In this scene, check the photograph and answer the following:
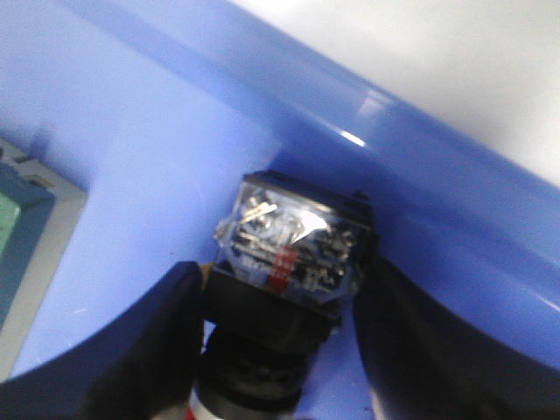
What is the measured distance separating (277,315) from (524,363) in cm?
5.2

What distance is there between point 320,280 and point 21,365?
0.422 feet

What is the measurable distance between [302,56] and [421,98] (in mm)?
43

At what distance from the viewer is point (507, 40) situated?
0.387 ft

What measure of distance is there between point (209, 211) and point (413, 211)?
6.2 centimetres

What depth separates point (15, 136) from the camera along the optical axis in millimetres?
147

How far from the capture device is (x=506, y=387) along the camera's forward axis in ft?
0.203

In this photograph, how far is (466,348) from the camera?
74 mm

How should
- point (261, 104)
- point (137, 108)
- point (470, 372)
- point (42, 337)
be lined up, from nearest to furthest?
1. point (470, 372)
2. point (261, 104)
3. point (137, 108)
4. point (42, 337)

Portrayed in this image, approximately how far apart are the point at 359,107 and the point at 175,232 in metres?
0.075

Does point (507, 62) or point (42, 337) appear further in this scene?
point (42, 337)

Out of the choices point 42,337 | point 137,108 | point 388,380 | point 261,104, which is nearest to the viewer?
point 388,380

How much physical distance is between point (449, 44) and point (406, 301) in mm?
74

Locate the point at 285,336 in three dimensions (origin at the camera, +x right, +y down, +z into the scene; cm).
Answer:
(0.1, 3.5, 10.3)

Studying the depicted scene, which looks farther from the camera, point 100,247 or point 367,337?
point 100,247

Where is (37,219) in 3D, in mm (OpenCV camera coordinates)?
(-71, 8, 126)

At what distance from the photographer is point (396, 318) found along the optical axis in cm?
8.9

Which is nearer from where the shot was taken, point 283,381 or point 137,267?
point 283,381

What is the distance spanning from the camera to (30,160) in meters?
0.143

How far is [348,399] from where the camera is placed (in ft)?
0.441

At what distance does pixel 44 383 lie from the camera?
64mm

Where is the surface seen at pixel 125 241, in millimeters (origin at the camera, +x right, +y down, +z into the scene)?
(-52, 17, 144)

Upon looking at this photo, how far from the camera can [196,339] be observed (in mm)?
108
